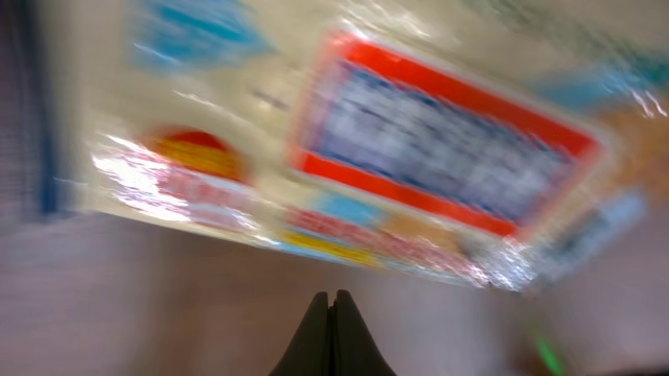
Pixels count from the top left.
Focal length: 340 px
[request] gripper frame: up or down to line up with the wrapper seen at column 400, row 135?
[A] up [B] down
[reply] [A]
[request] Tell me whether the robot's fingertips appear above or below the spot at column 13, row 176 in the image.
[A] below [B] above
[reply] [A]
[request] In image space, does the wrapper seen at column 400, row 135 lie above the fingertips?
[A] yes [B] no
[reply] [A]
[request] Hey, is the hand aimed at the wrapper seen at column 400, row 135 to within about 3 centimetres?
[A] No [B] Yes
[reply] [A]
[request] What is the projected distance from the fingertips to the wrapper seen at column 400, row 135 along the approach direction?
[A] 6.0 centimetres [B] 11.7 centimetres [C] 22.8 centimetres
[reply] [A]
